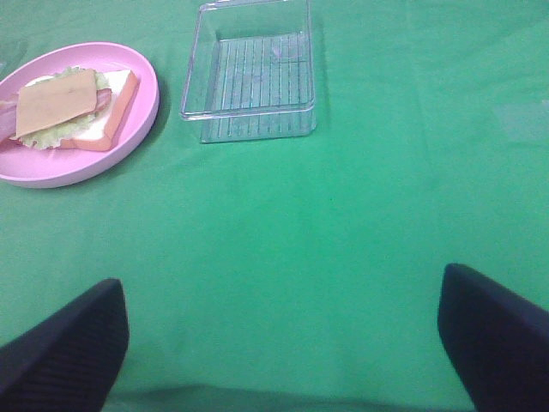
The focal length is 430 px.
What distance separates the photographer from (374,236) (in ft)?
1.189

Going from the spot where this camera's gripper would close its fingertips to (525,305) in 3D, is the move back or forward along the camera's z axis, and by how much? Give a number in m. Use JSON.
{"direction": "back", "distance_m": 0.028}

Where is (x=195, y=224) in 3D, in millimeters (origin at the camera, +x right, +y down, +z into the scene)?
(-72, 32, 392)

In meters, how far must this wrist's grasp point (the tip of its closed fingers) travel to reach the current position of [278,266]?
0.240

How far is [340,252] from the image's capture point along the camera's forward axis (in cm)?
35.8

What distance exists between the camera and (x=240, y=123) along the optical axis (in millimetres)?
436

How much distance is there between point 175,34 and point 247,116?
0.751 ft

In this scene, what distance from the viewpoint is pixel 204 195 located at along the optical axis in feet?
1.344

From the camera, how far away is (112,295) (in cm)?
11.0

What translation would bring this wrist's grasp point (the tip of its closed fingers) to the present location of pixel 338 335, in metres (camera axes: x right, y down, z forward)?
(0.048, 0.077, 0.201)

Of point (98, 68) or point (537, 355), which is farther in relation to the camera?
point (98, 68)

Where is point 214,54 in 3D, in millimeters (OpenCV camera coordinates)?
(-74, -167, 531)

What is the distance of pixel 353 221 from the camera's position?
1.223 feet

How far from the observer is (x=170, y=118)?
0.475 metres

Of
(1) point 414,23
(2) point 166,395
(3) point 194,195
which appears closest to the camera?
(2) point 166,395

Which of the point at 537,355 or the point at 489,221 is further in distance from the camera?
the point at 489,221

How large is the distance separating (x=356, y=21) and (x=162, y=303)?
401mm

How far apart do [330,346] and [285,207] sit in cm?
12.7

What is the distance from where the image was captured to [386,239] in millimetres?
360

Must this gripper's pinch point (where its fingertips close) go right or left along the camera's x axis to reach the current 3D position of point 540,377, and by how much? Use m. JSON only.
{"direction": "right", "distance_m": 0.048}

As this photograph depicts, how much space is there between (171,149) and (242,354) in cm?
22.4

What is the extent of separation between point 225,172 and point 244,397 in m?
0.204

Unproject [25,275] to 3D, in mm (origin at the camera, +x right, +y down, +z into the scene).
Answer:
(-221, 76, 384)

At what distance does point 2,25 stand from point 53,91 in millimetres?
258

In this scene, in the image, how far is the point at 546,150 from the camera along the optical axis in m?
0.390

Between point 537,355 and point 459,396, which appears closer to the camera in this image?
point 537,355

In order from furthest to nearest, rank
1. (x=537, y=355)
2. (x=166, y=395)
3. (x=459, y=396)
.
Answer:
1. (x=166, y=395)
2. (x=459, y=396)
3. (x=537, y=355)
